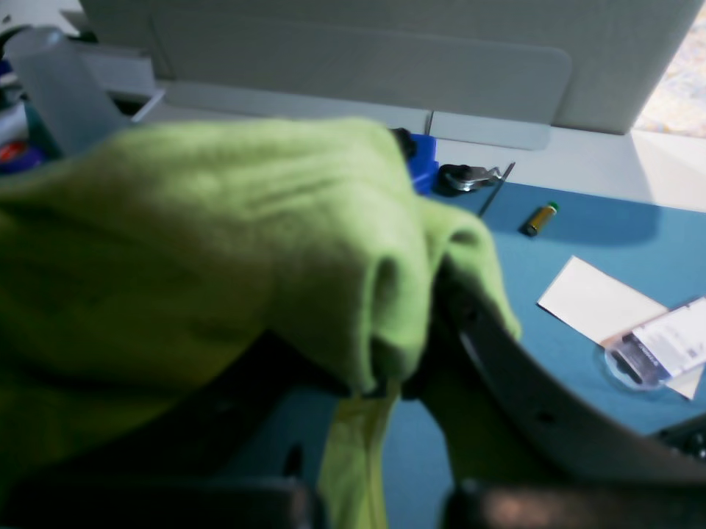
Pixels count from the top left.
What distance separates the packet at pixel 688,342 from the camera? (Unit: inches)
11.3 inches.
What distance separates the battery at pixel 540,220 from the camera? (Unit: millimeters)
379 millimeters.
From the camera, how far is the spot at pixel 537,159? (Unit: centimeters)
43.8 centimeters.
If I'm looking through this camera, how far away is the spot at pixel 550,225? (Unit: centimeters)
38.0 centimeters.
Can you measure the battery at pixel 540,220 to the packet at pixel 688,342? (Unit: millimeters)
158 millimeters.
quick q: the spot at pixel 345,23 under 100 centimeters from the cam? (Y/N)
Y.
